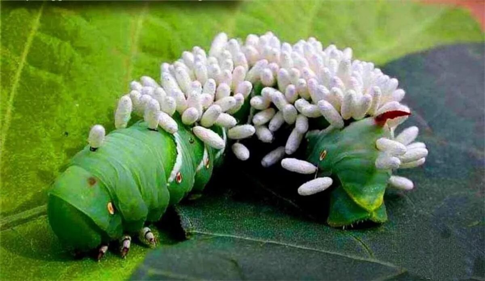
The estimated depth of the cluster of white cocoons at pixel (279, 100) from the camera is 12.8 cm.
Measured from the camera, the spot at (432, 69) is 15.7 cm away.
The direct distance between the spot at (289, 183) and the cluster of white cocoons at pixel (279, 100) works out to 1.0 cm.
